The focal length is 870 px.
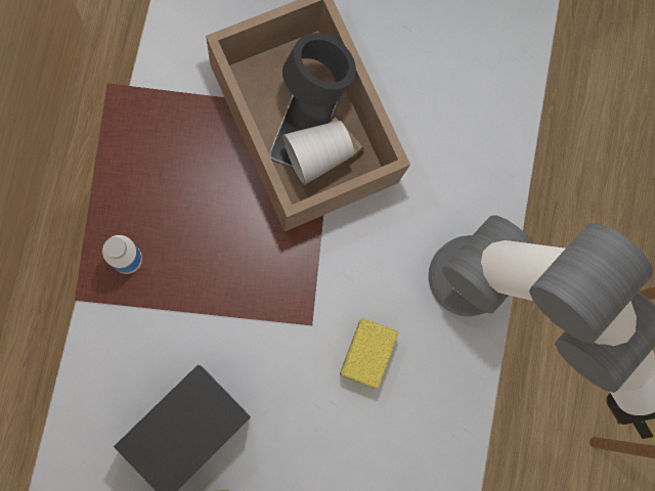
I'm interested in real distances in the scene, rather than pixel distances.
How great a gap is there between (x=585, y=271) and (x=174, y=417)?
0.61m

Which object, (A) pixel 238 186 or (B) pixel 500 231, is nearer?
(B) pixel 500 231

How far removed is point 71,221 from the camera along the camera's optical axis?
220.9cm

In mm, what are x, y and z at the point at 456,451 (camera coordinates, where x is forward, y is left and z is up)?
(1342, -201, -319)

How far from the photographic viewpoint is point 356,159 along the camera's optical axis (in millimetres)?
1399

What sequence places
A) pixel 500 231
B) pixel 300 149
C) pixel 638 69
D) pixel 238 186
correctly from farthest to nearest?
pixel 638 69 → pixel 238 186 → pixel 300 149 → pixel 500 231

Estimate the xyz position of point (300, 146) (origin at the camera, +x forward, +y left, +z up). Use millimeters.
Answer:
(1290, 40, 147)

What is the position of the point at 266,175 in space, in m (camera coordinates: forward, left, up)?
(1.286, 0.090, 0.104)

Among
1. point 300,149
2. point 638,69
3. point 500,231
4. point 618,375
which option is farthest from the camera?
point 638,69

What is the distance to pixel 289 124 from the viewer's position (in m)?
1.39

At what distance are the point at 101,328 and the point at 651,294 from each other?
137.0 centimetres

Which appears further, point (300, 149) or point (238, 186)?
point (238, 186)

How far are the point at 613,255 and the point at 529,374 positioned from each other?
4.327 feet

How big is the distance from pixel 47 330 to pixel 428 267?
46.09 inches

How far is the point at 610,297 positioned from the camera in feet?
3.18

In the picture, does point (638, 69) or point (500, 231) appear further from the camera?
point (638, 69)

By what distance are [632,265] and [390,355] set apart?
449mm

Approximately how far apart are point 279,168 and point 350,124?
0.14 meters

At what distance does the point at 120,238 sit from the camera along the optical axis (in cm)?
123.7

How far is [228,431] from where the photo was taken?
1.23 m

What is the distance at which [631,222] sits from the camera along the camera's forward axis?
2.33 meters

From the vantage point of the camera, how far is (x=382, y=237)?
54.61 inches

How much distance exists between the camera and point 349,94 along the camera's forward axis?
1404mm
